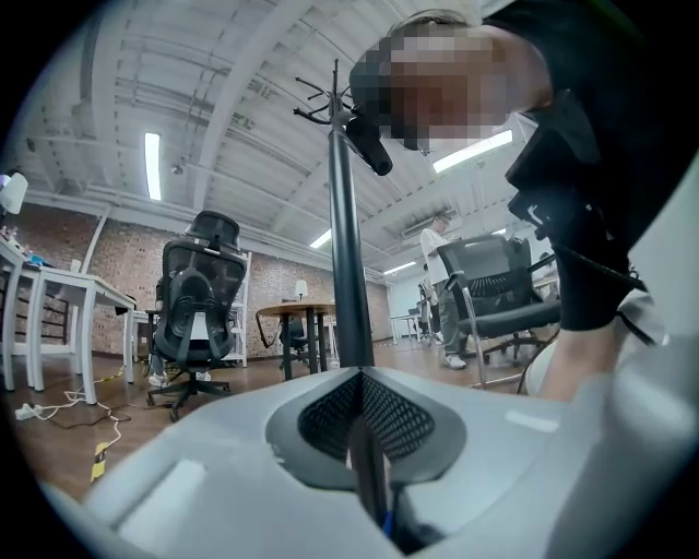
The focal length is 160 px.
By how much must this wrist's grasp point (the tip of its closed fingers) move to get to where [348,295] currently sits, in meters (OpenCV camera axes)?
(-0.017, -0.034, 0.136)

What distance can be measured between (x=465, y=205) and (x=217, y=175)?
495.0 centimetres

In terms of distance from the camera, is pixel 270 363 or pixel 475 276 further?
pixel 270 363

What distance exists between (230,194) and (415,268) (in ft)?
16.713

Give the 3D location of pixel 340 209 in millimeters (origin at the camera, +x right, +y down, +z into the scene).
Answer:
(-27, -135, 289)

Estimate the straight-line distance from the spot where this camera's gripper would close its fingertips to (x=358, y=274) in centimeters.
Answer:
16.1

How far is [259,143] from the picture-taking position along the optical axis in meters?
1.753

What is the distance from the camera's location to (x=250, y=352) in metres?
2.833

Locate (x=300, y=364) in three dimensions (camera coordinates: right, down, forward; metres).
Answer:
(-0.914, 1.389, 2.551)

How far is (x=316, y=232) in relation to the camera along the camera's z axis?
403.3cm

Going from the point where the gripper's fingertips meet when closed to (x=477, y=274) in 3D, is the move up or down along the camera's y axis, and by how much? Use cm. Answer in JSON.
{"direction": "up", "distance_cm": 10.0}

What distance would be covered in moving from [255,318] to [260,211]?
227.9 centimetres

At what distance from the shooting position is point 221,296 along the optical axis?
0.843 metres

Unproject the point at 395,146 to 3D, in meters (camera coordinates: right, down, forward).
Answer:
(0.627, -2.081, 2.072)

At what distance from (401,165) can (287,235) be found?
120.68 inches

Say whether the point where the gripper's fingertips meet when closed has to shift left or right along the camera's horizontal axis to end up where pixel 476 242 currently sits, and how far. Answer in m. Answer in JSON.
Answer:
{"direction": "right", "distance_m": 0.820}

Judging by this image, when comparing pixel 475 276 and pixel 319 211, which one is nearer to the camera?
pixel 475 276

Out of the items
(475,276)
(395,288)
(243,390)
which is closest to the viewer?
(475,276)

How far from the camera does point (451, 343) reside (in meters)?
1.408

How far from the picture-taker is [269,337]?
3208 millimetres

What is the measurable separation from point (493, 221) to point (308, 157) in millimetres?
4575

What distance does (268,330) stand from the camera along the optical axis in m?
3.238

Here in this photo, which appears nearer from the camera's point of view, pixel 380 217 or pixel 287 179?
pixel 287 179

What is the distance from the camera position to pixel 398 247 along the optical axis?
4650 mm

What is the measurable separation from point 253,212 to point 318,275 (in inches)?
94.11

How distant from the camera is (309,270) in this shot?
14.865 feet

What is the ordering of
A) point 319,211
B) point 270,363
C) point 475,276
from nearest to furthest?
point 475,276 < point 270,363 < point 319,211
